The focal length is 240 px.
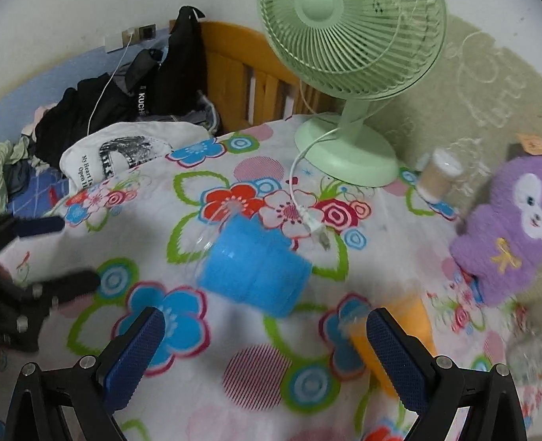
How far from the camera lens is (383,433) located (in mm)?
131

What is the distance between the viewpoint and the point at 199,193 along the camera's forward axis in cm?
27.6

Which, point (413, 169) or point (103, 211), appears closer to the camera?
point (103, 211)

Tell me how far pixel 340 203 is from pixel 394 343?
0.226 m

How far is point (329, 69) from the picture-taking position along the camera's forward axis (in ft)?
0.684

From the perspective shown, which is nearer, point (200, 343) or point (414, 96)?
point (200, 343)

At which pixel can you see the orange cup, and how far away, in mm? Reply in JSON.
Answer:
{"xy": [413, 314], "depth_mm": 139}

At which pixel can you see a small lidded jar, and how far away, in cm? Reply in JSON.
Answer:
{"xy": [439, 175], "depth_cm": 28.8}

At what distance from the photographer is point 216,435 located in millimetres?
127

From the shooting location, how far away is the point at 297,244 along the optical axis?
24.6 cm

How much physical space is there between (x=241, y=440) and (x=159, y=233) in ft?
0.691

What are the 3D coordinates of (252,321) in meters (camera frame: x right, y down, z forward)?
(-0.015, 0.085, 0.192)

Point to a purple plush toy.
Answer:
(524,227)

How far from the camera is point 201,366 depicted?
162 mm

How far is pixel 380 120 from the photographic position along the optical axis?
38.5 centimetres

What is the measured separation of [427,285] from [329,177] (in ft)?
0.613

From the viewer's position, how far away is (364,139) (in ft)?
1.164

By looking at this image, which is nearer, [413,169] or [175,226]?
[175,226]

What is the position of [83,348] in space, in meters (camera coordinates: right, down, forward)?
(-0.172, 0.113, 0.148)
